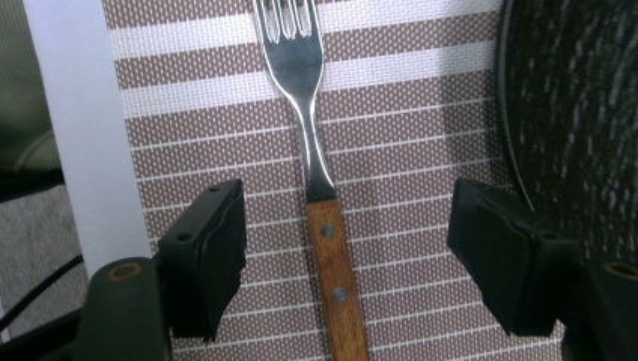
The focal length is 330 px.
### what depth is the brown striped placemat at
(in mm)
Roughly 135 millimeters from the viewpoint.

